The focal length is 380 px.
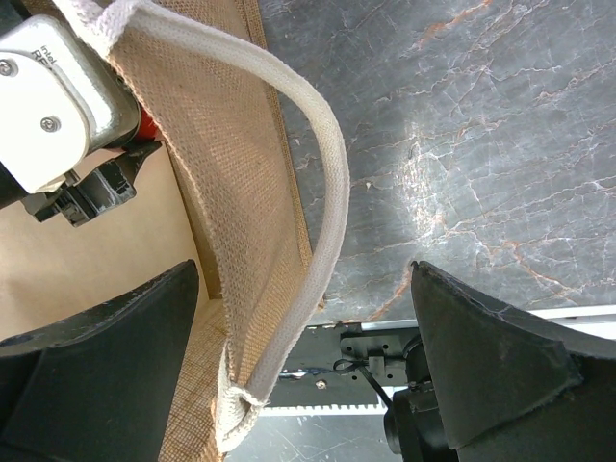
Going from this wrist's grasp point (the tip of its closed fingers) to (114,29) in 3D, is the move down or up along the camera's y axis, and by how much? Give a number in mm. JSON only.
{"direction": "up", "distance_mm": 72}

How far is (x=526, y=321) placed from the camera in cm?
8.7

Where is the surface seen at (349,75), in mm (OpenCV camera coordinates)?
(37, -138, 331)

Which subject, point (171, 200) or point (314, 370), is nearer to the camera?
point (171, 200)

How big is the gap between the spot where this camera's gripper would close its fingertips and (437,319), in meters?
0.05

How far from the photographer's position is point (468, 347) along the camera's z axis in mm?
97

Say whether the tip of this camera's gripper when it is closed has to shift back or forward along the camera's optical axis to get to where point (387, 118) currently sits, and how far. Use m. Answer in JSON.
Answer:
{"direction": "forward", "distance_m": 0.188}

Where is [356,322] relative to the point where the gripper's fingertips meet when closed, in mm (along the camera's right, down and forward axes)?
(56, 83, 265)

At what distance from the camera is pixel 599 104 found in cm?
30.6

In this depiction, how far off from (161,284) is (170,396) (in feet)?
0.12

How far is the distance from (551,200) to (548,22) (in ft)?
0.48

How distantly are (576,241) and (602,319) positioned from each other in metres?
0.09

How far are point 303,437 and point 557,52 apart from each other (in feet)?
1.62

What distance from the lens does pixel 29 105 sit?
0.12 m

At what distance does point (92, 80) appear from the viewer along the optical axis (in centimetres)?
12.8

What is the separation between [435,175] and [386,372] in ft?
0.73

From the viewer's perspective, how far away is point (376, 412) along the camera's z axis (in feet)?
1.47

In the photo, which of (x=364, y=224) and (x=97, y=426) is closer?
(x=97, y=426)

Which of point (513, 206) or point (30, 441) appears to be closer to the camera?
point (30, 441)

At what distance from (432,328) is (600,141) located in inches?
11.85

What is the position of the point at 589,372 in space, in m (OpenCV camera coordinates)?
(0.042, 0.021, 0.055)

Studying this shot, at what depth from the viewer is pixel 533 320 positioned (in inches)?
3.50

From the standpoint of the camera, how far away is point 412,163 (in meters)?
0.35

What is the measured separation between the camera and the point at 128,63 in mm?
105

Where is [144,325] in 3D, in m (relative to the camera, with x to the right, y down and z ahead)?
(-0.044, 0.025, 0.101)

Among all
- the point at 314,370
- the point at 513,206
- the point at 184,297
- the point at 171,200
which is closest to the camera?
the point at 184,297

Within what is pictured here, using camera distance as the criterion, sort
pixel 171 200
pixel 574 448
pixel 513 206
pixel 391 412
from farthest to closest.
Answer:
pixel 171 200 > pixel 513 206 > pixel 391 412 > pixel 574 448
